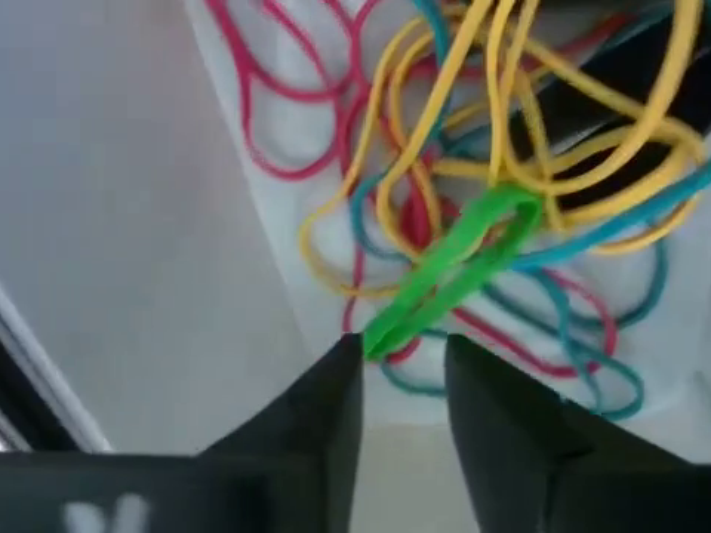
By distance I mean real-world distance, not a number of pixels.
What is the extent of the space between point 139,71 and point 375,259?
8.1 cm

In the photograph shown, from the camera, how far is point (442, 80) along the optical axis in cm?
9.9

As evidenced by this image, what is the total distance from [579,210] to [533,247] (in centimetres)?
1.9

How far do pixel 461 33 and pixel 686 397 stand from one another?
5.16 inches

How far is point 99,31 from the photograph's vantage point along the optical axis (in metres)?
0.10

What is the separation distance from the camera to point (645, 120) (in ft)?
0.29

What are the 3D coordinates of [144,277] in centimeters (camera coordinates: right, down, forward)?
(-4.6, 0.2, 10.3)

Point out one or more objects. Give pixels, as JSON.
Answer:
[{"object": "green band", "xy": [452, 267]}]

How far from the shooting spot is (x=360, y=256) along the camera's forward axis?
15.1 centimetres

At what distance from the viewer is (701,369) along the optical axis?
0.14 m

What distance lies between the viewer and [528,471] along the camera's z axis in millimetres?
64

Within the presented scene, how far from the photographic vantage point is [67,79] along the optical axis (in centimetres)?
8.9

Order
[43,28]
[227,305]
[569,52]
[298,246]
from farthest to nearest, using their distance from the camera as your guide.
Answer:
[298,246]
[227,305]
[569,52]
[43,28]

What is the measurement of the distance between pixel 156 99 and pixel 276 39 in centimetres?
3.5

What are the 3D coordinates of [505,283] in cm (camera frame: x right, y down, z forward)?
(4.5, 0.5, 14.4)

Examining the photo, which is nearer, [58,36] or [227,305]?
[58,36]

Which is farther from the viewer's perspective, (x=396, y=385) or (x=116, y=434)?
(x=396, y=385)

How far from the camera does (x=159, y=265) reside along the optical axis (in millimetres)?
107
